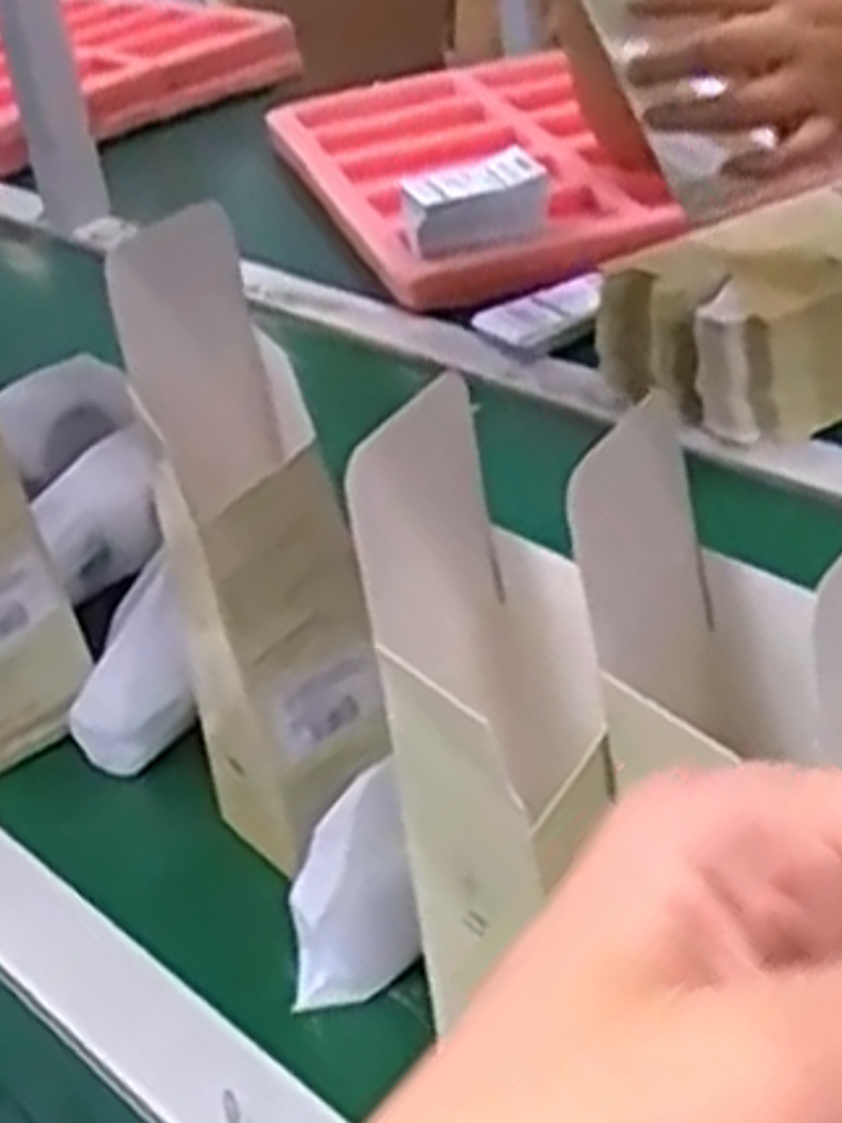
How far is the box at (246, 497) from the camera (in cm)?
59.7
